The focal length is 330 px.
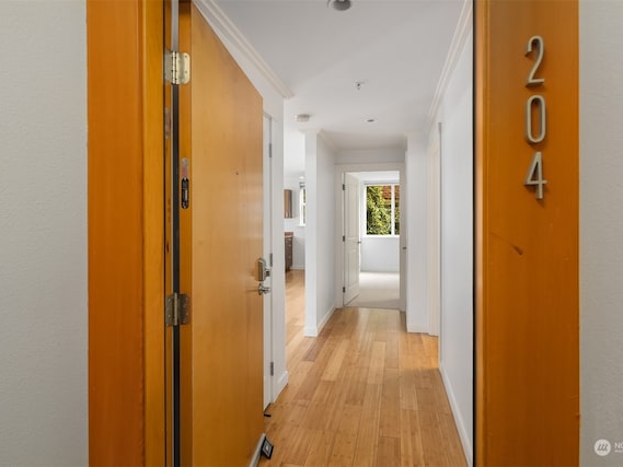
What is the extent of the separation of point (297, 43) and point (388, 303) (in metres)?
4.24

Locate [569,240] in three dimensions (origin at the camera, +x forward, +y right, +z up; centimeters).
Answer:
(65, 53, -1)

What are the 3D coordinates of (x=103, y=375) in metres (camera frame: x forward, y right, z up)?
(0.87, -0.53, -0.37)

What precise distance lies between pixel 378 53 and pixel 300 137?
2.42 meters

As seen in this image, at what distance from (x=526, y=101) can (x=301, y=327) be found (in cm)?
378

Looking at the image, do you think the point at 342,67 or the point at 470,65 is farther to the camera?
the point at 342,67

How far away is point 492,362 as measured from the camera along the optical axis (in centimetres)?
69

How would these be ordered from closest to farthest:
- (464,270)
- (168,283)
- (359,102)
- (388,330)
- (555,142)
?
1. (555,142)
2. (168,283)
3. (464,270)
4. (359,102)
5. (388,330)

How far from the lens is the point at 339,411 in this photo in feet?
7.28

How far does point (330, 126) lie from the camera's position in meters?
3.68

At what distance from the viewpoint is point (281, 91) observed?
2644 mm

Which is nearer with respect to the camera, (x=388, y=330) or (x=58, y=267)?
(x=58, y=267)

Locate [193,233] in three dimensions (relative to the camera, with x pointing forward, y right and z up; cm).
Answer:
(106, -37, 0)

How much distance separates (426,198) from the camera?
12.5 ft

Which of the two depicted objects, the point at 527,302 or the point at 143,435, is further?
the point at 143,435

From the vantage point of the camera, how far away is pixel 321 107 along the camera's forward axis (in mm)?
3094

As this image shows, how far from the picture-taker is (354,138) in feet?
13.8

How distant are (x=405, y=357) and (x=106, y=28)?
320 cm

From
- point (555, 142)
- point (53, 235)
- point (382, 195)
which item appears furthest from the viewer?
point (382, 195)

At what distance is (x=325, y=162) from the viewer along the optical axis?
14.0 feet

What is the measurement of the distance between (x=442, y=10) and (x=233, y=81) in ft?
3.65

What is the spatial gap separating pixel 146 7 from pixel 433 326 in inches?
150

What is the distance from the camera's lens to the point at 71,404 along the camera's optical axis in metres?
0.85
